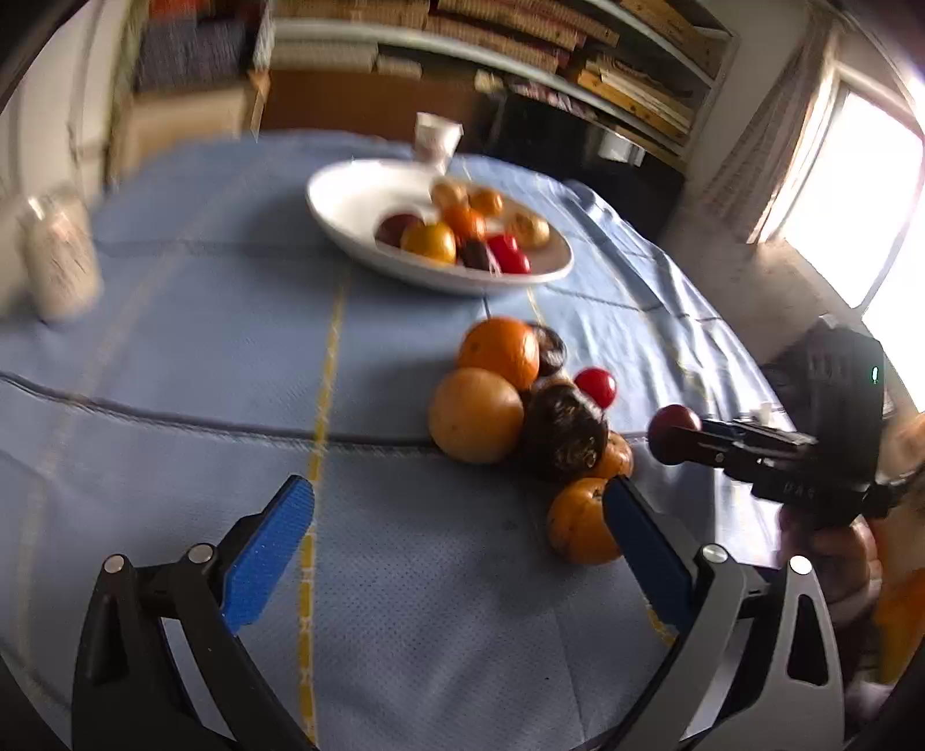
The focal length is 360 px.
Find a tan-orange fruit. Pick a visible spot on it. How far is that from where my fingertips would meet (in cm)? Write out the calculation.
Where the fingertips would meet: at (456, 473), depth: about 13.1 cm
Tan-orange fruit: at (499, 345), depth: about 18.3 cm
Ahead = object depth - fingertip depth = 18.3 - 13.1 = 5.2 cm
Right of the fingertips: about 2.2 cm
Down from the fingertips: about -5.3 cm
Distance = sqrt(ahead^2 + right^2 + down^2) = sqrt(5.2^2 + 2.2^2 + (-5.3)^2) = 7.7 cm
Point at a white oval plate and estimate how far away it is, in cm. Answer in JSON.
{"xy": [351, 196], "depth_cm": 31.7}
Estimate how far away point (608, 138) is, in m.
1.10
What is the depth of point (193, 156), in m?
0.34
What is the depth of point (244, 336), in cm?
18.4
